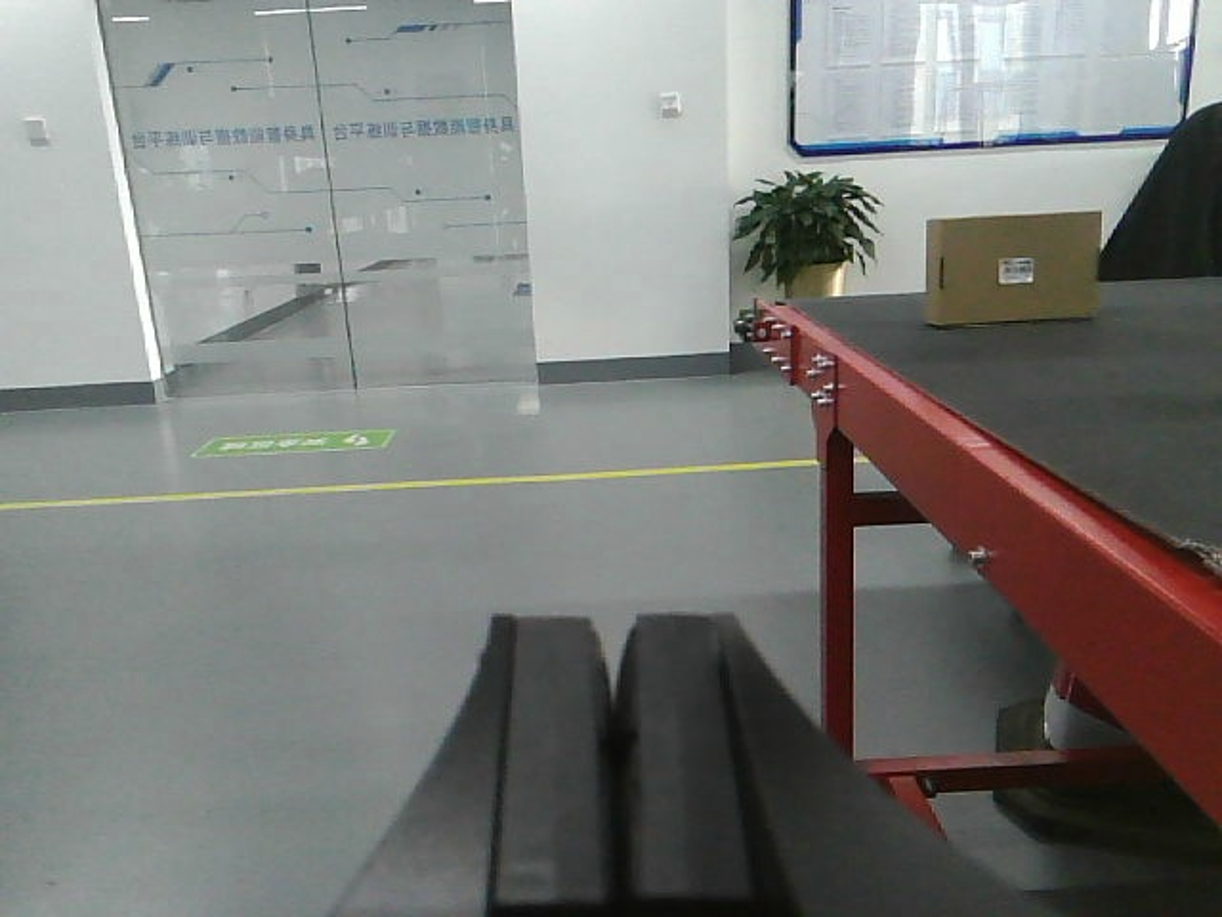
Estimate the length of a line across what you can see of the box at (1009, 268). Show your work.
Real size ≈ 24.1 cm
Endpoints: (926, 273), (1096, 264)
Size in pixels = √((1096 - 926)² + (273 - 264)²) = 170 px
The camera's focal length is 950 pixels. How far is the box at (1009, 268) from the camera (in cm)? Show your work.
Distance from the camera = focal length × real size / size in pixels = 950 × 24.1 / 170 = 134.7 cm
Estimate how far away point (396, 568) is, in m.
2.482
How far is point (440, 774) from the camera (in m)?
0.089
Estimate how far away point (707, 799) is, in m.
0.088
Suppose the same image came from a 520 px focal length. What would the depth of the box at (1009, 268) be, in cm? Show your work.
Distance from the camera = focal length × real size / size in pixels = 520 × 24.1 / 170 = 73.7 cm
